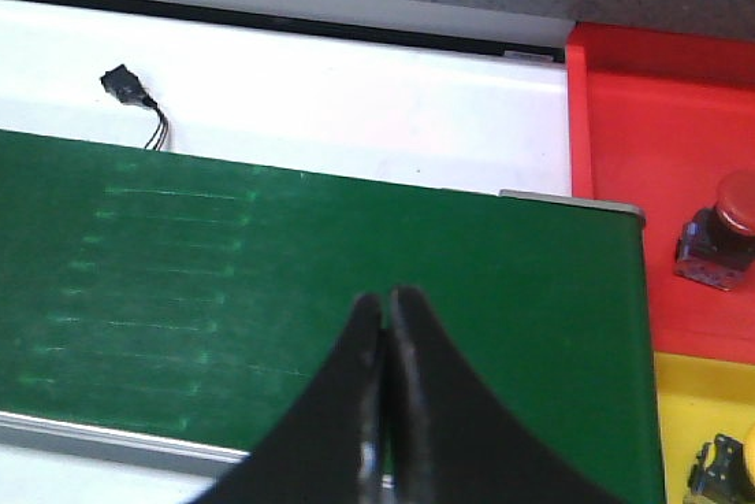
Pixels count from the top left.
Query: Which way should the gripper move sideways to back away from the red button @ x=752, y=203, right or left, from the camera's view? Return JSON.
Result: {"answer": "left"}
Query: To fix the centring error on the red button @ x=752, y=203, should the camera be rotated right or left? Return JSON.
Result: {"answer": "right"}
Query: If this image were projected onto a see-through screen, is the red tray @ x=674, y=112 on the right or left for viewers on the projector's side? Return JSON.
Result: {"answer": "right"}
